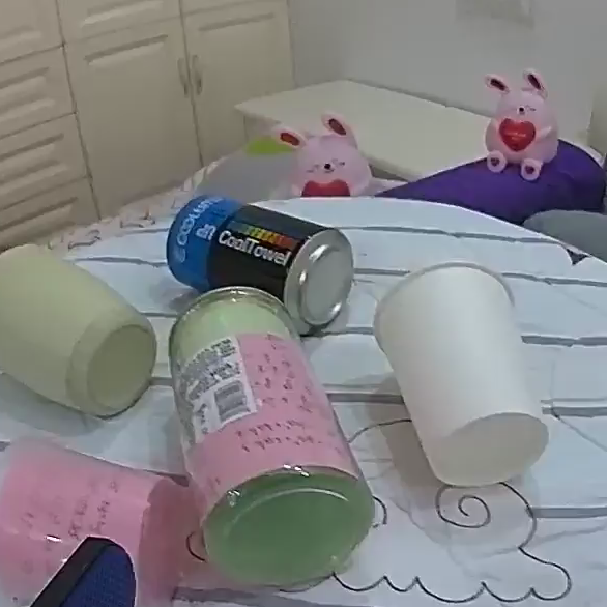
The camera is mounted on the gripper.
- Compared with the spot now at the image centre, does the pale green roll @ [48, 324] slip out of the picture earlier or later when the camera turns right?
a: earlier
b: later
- a
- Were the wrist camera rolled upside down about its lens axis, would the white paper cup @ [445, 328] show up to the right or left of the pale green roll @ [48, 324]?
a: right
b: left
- b
